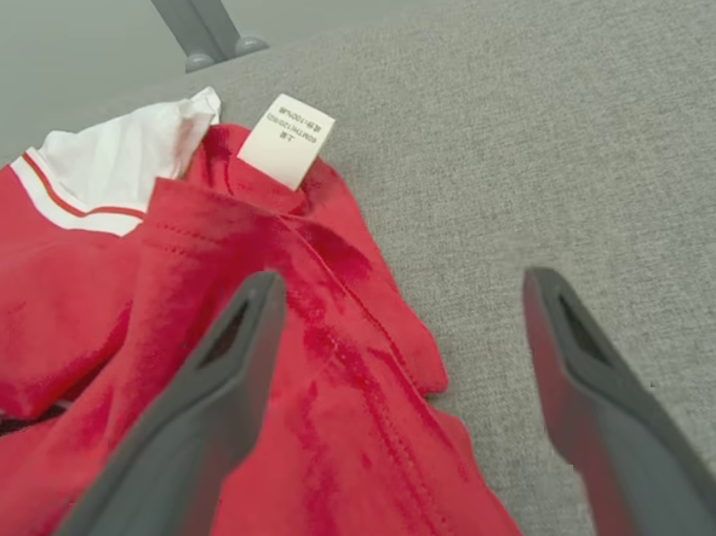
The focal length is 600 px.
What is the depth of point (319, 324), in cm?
17.3
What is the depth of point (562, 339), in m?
0.09
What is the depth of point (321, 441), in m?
0.15
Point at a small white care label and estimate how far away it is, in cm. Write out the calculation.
Position in the image: (279, 149)
Edge pixels: (266, 173), (306, 105)
Apparent span = sqrt((306 - 266)^2 + (173 - 105)^2) = 79 px
Physical span ≈ 3.1 cm
Distance from the camera = focal length * physical span / apparent span = 600 * 3.1 / 79 = 23.5 cm
